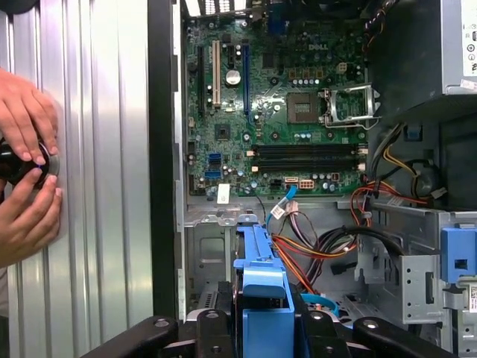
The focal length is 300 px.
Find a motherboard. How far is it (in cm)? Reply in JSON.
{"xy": [261, 137], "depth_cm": 40.2}
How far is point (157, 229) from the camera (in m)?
0.248
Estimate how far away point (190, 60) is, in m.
0.402
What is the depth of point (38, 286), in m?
0.424
